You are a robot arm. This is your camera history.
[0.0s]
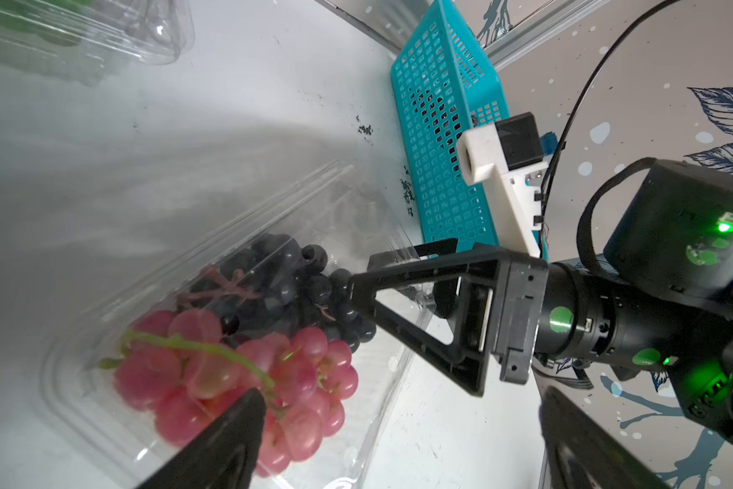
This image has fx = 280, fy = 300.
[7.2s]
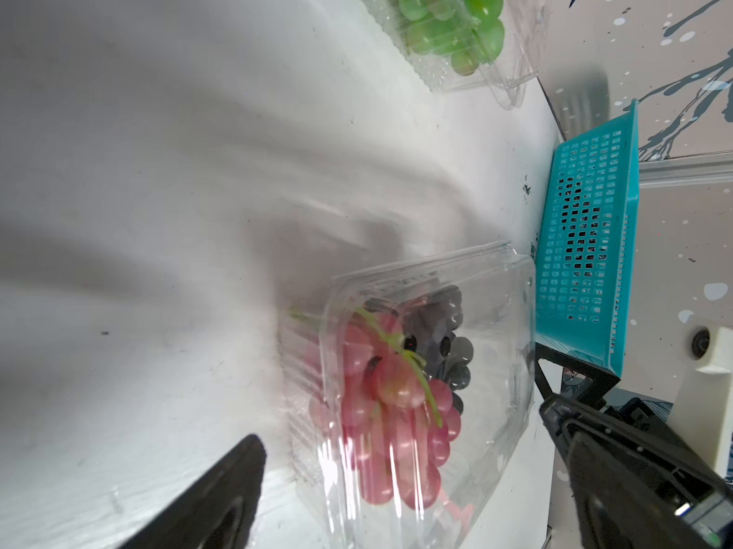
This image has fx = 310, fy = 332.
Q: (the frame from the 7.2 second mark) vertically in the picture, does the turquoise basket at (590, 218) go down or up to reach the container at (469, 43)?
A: up
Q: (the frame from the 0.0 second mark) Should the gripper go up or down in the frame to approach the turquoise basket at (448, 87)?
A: up
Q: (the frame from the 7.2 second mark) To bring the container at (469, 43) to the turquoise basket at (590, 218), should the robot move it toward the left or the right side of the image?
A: right
